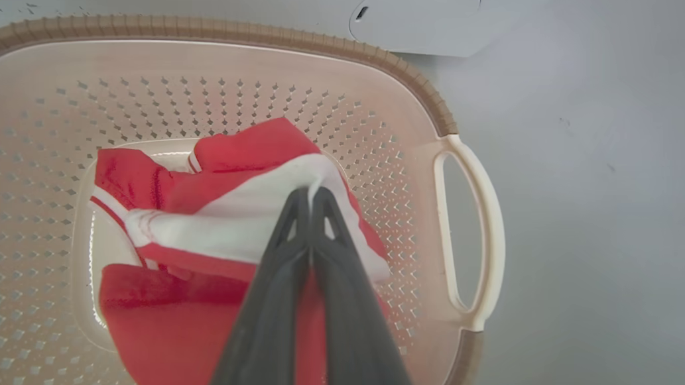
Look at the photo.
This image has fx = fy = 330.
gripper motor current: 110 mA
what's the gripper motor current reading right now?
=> 110 mA
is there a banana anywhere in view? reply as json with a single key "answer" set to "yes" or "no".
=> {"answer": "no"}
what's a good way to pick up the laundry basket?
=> lift it by its handles
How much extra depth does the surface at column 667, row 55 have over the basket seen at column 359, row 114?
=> 28 centimeters
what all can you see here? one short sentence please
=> there's a plastic basket with red and white fabric in it, a dark gripper, and part of a white object on a grey surface.
